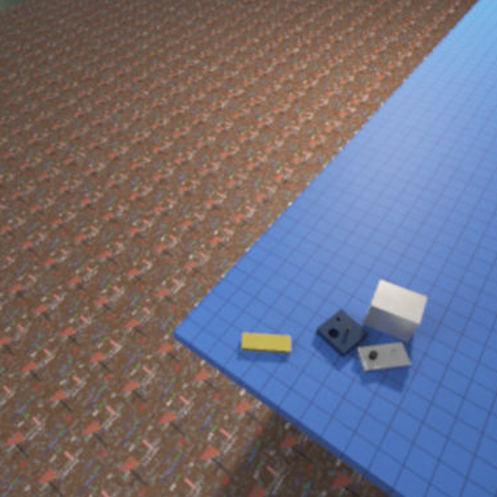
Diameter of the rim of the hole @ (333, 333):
18 millimeters
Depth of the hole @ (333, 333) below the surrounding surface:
14 millimeters
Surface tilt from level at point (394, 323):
90 deg
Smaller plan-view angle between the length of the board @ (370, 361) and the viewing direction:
81 deg
